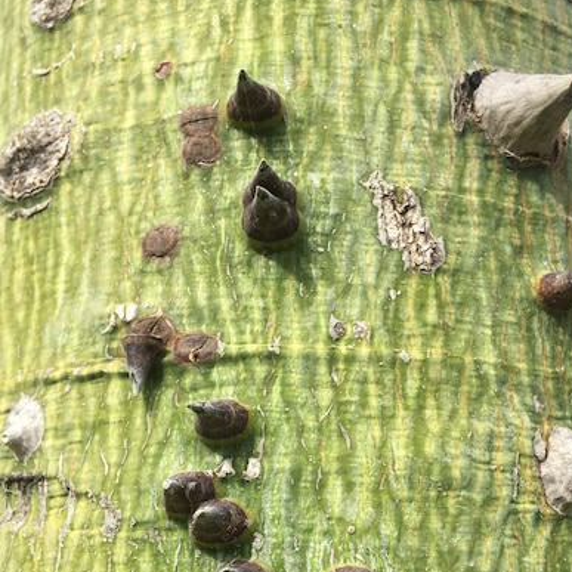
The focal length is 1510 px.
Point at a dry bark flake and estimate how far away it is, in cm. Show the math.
Pixel: (405, 225)
Edge pixels: (373, 173), (435, 271)
Apparent span = √((435 - 373)² + (271 - 173)²) = 116 px
Actual span ≈ 3.9 cm
Depth = focal length × actual span / apparent span = 1510 × 3.9 / 116 = 50.8 cm
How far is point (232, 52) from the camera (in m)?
0.532
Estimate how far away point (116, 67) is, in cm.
54.2
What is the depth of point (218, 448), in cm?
48.9
